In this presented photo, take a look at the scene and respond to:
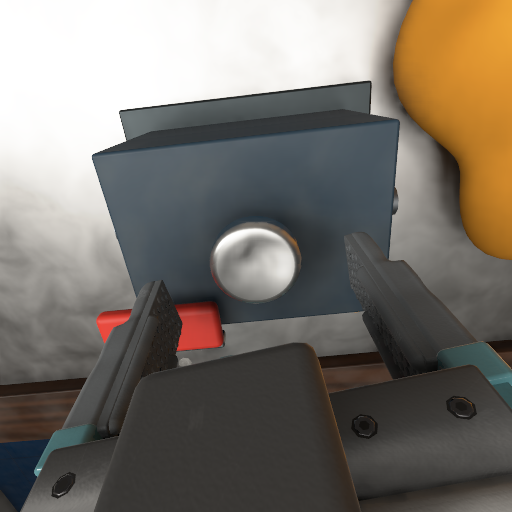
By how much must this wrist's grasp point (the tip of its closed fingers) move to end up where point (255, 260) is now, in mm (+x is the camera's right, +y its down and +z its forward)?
(-1, -10, -5)

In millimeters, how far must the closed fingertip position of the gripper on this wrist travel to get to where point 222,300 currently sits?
48

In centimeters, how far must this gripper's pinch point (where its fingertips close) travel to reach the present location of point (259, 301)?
1.1

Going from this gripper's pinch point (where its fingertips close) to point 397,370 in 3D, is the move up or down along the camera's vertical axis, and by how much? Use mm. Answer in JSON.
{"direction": "down", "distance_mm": 25}

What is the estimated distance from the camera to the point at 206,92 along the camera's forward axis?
0.262 meters

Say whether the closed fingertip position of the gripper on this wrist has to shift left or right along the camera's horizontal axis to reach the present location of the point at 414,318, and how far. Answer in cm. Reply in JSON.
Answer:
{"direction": "right", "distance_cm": 4.4}

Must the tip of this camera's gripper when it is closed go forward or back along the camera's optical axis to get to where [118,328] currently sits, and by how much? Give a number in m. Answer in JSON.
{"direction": "back", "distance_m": 0.031}

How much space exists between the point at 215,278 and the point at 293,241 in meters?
0.041

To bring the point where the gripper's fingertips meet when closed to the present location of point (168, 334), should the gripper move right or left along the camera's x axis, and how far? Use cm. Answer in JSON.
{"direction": "left", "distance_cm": 4.0}

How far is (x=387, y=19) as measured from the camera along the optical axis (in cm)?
24.2

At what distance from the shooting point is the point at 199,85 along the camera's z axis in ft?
0.852

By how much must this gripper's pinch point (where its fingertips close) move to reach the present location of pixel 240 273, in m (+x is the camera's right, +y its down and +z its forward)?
(-0.008, -0.004, -0.002)

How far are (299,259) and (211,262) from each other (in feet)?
0.135

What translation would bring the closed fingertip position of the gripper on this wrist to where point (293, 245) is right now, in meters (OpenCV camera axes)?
(0.016, -0.017, -0.007)

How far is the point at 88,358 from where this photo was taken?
1.259 feet

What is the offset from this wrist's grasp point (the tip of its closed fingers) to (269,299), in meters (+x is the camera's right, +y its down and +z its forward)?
(0.006, 0.009, 0.005)

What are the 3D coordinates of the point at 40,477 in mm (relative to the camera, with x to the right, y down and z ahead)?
(-45, 47, 69)

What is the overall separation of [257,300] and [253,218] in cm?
4.1

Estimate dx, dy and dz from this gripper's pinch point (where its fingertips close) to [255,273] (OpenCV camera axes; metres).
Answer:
(-0.001, -0.004, -0.002)

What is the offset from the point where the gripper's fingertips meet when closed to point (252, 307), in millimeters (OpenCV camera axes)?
(-3, 19, 43)
